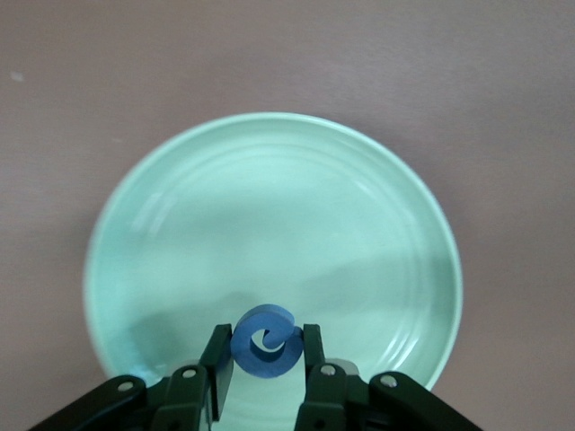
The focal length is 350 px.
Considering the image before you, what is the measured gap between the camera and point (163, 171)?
7.08 inches

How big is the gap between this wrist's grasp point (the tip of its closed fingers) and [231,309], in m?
0.050

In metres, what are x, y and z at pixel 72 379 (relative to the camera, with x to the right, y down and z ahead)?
(-0.140, 0.105, 0.221)

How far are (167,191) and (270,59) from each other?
9.1cm

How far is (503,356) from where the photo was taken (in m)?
0.214

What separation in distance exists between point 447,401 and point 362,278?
103mm

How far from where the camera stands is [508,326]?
0.211 metres

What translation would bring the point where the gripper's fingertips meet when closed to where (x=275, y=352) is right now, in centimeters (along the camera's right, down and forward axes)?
(0.5, 0.0, -1.1)

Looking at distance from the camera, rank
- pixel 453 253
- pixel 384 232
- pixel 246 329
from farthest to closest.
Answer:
1. pixel 384 232
2. pixel 453 253
3. pixel 246 329

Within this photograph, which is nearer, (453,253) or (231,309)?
(453,253)

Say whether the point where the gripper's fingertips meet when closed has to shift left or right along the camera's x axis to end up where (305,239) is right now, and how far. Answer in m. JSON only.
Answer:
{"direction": "right", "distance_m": 0.020}

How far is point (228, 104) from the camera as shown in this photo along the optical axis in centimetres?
19.2

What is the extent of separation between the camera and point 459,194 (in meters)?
0.198

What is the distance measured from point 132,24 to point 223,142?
0.270ft

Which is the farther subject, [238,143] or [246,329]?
[238,143]

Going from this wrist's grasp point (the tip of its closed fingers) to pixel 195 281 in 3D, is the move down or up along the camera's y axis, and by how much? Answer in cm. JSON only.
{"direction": "up", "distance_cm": 2.2}

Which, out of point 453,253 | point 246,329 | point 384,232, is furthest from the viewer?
point 384,232

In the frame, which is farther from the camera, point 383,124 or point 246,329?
point 383,124

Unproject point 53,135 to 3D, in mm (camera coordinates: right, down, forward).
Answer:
(-134, -47, 196)

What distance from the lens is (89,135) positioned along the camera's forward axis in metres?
0.196

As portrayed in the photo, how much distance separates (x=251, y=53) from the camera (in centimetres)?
18.7

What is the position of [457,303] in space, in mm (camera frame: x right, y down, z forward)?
(88, 45, 180)

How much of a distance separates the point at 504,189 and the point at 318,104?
0.382 feet

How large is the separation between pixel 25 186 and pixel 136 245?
0.076 m

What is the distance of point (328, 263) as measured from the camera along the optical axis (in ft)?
0.662

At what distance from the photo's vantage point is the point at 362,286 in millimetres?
204

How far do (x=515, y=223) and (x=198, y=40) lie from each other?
0.677ft
